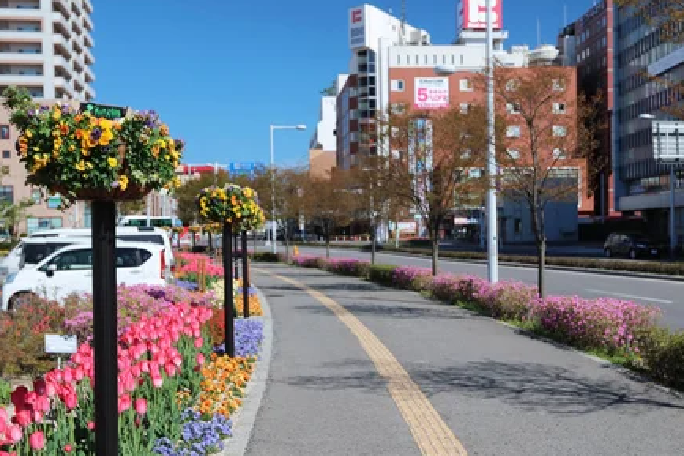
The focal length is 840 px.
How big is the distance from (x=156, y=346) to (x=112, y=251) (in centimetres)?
282

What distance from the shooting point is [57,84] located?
80.8 m

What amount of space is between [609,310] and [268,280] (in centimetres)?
2037

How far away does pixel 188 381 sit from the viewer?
757 cm

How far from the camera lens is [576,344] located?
11566mm

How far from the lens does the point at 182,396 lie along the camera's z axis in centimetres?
718

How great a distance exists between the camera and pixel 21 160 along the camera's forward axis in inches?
175

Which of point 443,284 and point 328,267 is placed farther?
point 328,267

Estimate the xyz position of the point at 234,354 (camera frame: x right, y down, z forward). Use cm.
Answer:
(-131, 154, 1026)

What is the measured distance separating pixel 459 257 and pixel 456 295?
89.5 feet

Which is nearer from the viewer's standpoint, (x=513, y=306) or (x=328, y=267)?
(x=513, y=306)

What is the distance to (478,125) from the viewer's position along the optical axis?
1906 cm

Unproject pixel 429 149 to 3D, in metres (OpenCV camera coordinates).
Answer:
(2.39, -2.15, 22.98)

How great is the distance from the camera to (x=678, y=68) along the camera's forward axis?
6441cm

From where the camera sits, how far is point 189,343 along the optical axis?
8447 millimetres

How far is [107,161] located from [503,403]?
16.4ft

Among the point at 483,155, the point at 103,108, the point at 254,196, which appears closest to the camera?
the point at 103,108

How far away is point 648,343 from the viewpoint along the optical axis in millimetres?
9685

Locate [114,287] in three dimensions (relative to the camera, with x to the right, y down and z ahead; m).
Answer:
(-1.08, 0.28, 4.02)

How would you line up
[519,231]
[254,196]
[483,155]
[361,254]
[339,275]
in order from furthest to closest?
1. [519,231]
2. [361,254]
3. [339,275]
4. [483,155]
5. [254,196]

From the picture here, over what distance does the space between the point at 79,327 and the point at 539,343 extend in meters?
6.32

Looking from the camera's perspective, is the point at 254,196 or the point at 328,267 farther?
the point at 328,267

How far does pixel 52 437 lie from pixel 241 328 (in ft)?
26.0
